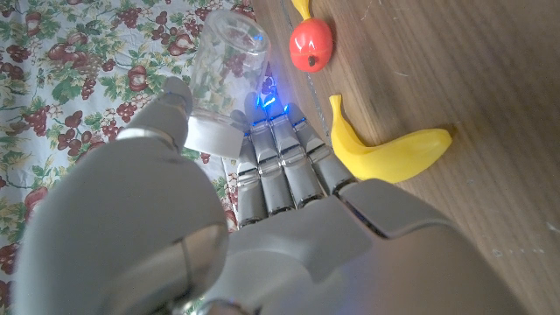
Need to know the nearer one: the spot at pixel (144, 62) or the spot at pixel (452, 153).
spot at pixel (452, 153)
I'd like the distance from the camera to the spot at pixel (318, 12). (Unit: cm) Digits only.
27.4
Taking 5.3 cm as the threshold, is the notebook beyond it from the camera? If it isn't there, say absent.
absent
